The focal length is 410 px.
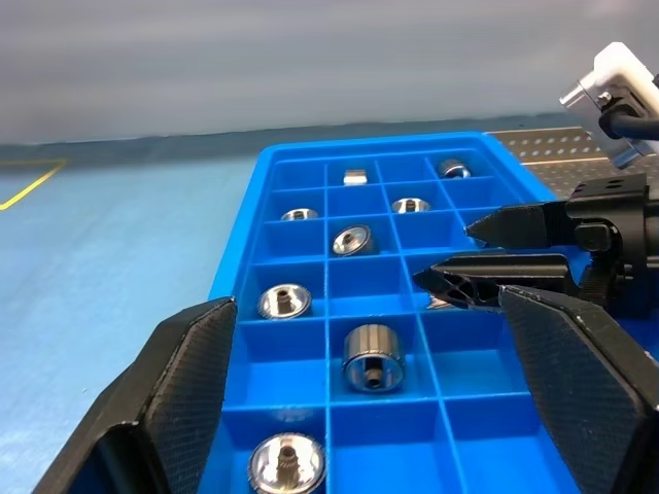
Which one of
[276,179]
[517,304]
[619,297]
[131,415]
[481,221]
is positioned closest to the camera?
[131,415]

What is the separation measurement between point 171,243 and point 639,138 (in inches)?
13.89

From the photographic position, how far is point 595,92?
0.173 m

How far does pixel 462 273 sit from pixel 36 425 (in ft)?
0.839

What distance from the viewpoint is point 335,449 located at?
7.88 inches

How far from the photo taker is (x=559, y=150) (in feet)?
1.576

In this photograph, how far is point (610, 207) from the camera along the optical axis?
169mm

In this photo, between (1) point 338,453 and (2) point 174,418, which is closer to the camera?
(2) point 174,418

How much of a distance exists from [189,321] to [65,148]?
26.56 inches

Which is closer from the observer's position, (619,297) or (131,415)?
(131,415)

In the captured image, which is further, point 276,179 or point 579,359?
point 276,179

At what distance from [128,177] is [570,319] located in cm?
54.4

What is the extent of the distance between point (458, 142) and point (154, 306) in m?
0.323

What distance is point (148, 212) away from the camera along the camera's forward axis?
0.432m

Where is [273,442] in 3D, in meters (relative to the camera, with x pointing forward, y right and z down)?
(0.185, -0.027, 0.088)

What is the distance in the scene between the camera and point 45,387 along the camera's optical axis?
253 millimetres

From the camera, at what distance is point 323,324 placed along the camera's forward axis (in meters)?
0.233

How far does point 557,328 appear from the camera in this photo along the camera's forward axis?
0.259 feet

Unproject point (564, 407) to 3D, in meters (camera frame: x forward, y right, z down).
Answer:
(0.077, 0.045, 0.030)

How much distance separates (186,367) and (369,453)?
0.511ft

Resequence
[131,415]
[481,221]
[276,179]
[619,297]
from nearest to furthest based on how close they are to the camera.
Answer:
1. [131,415]
2. [619,297]
3. [481,221]
4. [276,179]

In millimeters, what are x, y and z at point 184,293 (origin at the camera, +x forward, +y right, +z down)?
(318, -115, 35)

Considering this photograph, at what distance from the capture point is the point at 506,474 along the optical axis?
7.32 inches
